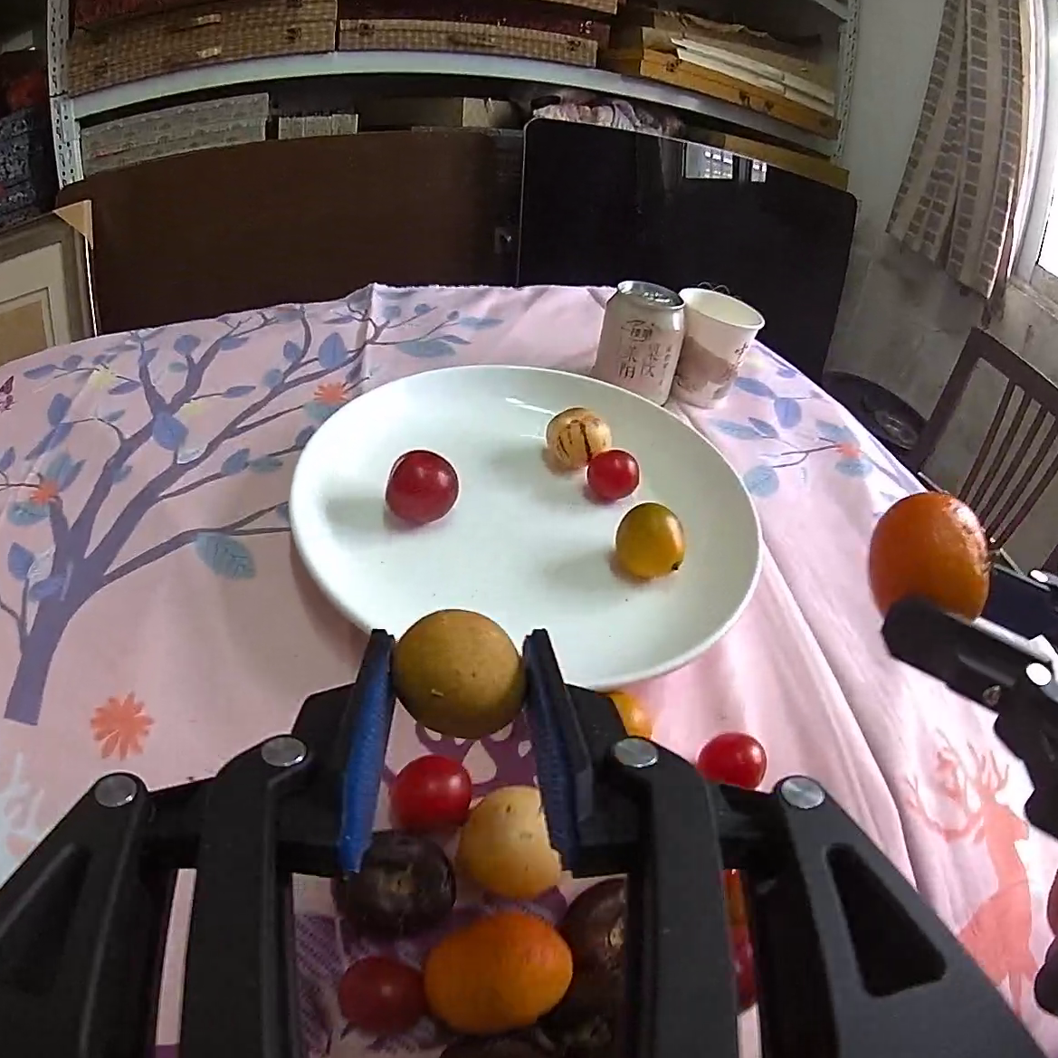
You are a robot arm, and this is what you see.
Suppose the picture is shown in a mirror. Does the white plate seen at [728, 567] then appear on the left? Yes
Suppose the photo fades out column by column, beginning on the right. Is the white plate seen at [728, 567] gone before the middle of the picture? Yes
